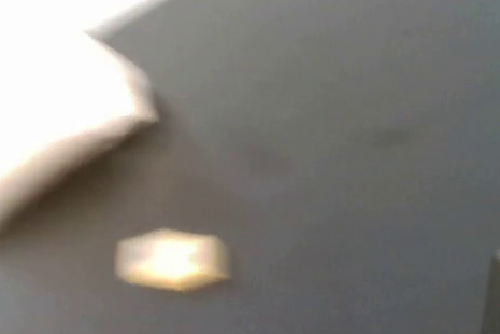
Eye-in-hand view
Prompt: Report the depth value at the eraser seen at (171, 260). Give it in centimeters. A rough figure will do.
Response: roughly 37 cm

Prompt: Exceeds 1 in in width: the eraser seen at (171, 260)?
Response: yes

